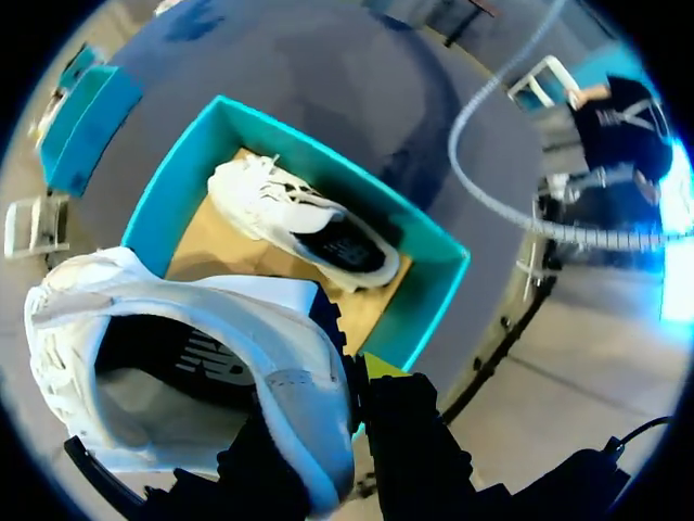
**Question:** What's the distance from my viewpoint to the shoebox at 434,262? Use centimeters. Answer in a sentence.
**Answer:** From where the picture was taken, the shoebox at 434,262 is about 31.0 cm away.

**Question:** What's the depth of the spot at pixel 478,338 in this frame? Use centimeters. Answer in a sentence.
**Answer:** Looking through the camera, the spot at pixel 478,338 is about 41.0 cm away.

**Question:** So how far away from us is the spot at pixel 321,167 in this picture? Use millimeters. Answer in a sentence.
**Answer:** In this image, the depth of the spot at pixel 321,167 is roughly 254 mm.

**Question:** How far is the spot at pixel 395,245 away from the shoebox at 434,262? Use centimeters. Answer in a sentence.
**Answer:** A straight line from the spot at pixel 395,245 to the shoebox at 434,262 would be 7.7 cm long.

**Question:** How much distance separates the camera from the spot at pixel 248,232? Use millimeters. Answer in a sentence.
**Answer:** In camera coordinates, the spot at pixel 248,232 has a depth of 313 mm.

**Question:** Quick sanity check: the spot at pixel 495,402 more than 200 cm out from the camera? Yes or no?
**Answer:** No

